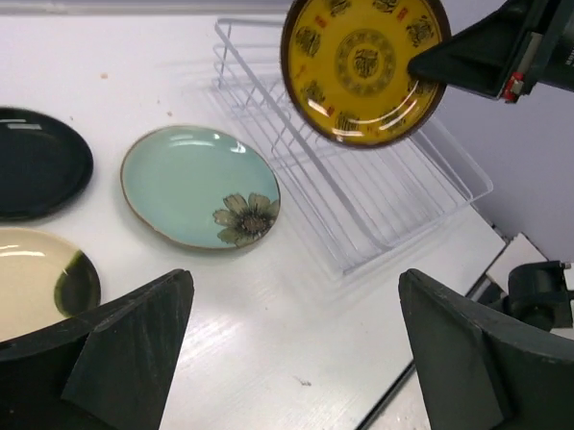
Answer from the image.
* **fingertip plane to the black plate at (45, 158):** 9.5 inches
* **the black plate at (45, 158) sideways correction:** 11.2 inches left
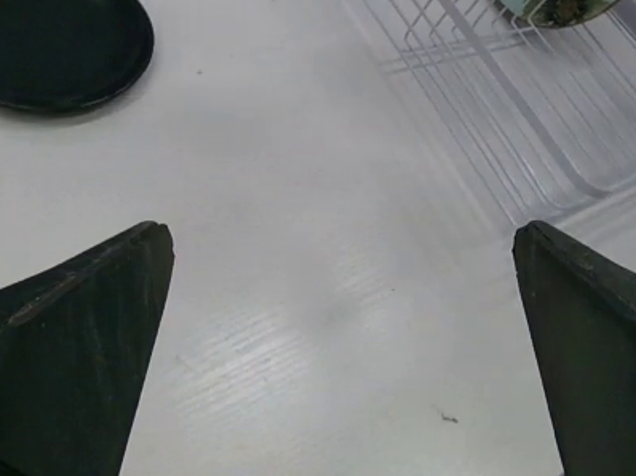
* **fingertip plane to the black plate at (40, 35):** 10.7 inches
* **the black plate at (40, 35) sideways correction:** 9.0 inches left
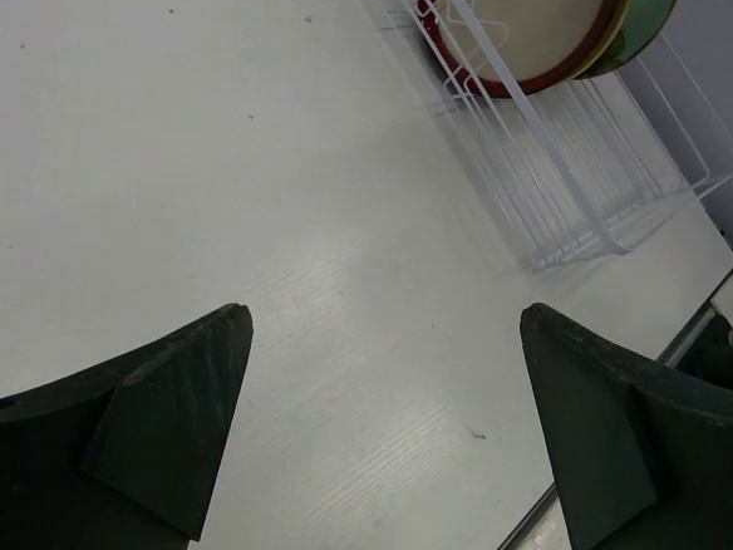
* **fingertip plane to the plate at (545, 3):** 16.4 inches
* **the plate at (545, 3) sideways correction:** 5.7 inches right
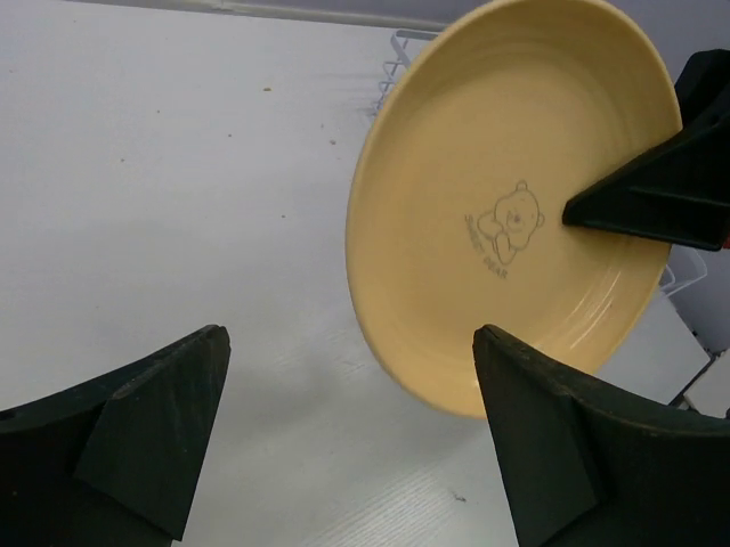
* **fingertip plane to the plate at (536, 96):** 4.8 inches
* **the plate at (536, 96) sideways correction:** 3.4 inches right
